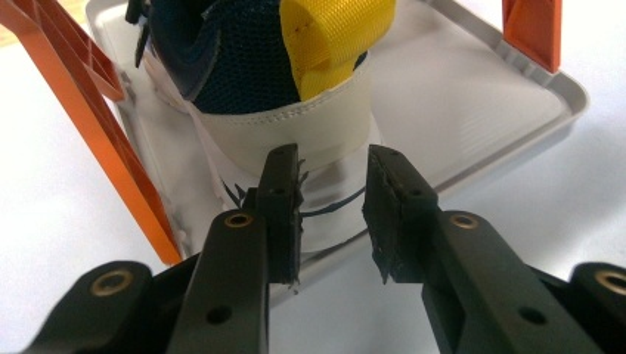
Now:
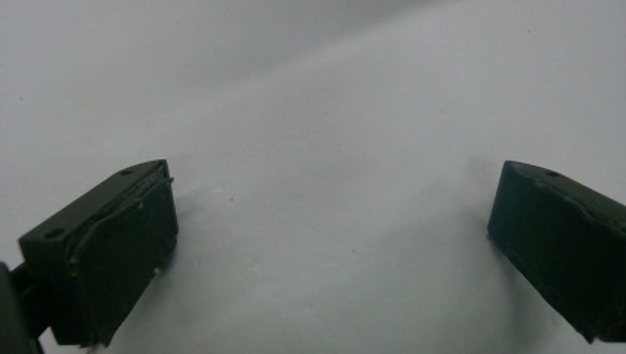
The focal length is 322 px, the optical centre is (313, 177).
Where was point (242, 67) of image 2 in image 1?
out of view
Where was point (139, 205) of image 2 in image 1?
on the gripper
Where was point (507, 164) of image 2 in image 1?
on the gripper
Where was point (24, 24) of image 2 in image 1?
out of view
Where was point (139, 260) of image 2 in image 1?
on the gripper
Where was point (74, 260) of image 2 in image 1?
on the gripper
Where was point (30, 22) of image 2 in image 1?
out of view
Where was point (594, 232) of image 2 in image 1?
on the gripper
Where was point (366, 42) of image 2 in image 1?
out of view
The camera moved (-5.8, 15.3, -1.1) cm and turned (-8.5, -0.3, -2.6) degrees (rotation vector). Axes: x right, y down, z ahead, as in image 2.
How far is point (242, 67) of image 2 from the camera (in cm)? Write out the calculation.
Same point in image 1: out of view, so can't triangulate
Depth by eye ≈ 12.2 cm
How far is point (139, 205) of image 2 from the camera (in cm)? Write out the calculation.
Same point in image 1: it moves with the camera, so can't triangulate
Depth by eye ≈ 6.9 cm
